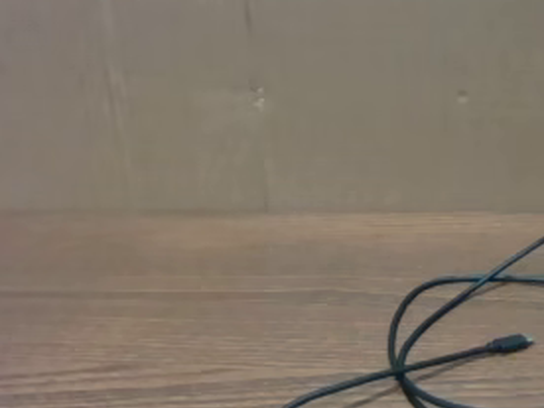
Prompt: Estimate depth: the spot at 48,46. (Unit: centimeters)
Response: Approximately 66.4 cm.

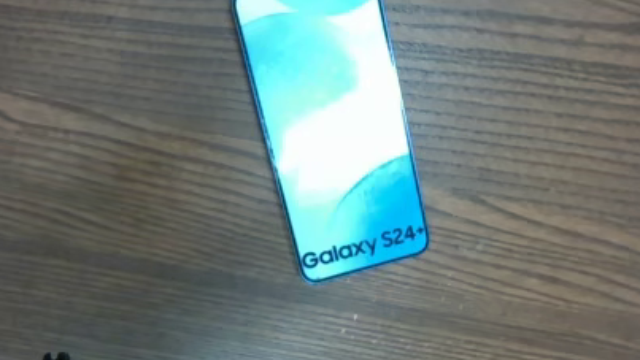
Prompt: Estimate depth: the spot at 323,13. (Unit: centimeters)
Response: Approximately 26.8 cm.

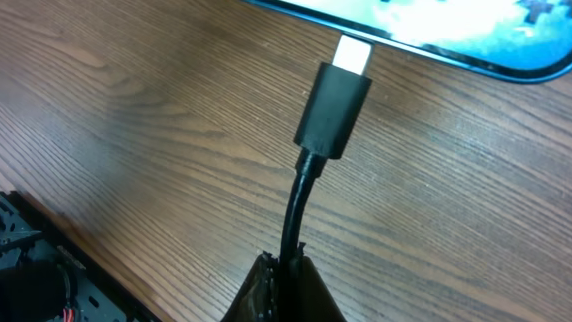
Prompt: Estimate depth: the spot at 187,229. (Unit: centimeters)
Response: Approximately 33.6 cm.

